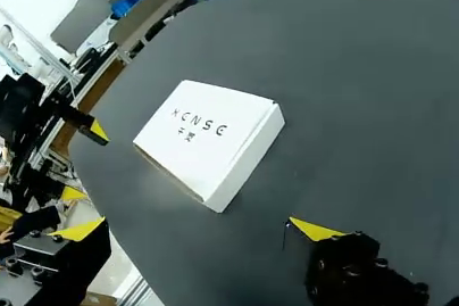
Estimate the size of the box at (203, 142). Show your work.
True span ≈ 13.5 cm
Opposite edges: (176, 178), (243, 92)
Span in pixels = √((243 - 176)² + (178 - 92)²) = 109 px
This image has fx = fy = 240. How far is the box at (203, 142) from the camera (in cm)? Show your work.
Depth = focal length × true span / span in pixels = 240 × 13.5 / 109 = 29.7 cm
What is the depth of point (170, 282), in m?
0.24
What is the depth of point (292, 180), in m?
0.24
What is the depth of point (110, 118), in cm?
59.5
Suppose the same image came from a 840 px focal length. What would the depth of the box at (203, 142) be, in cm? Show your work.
Depth = focal length × true span / span in pixels = 840 × 13.5 / 109 = 104.0 cm
